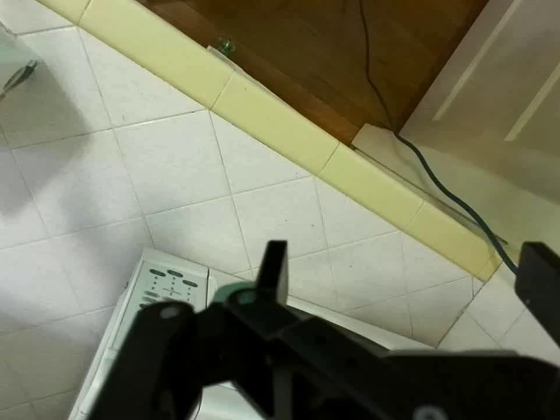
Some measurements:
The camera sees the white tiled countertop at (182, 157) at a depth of 22 inches.
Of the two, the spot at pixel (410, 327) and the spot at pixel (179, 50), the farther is the spot at pixel (410, 327).
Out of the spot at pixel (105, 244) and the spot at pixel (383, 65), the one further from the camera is the spot at pixel (383, 65).
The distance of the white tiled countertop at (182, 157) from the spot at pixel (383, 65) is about 54 inches.
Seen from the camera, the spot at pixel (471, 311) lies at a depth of 26 inches.
